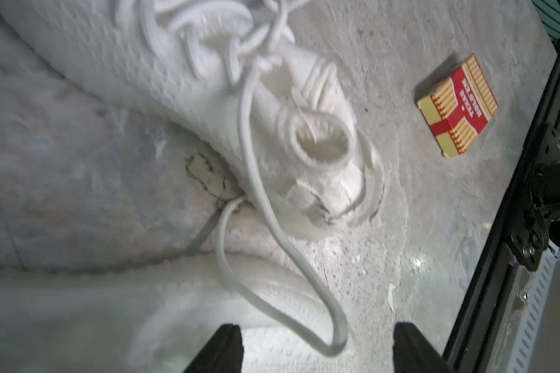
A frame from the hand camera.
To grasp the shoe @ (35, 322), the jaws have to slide left.
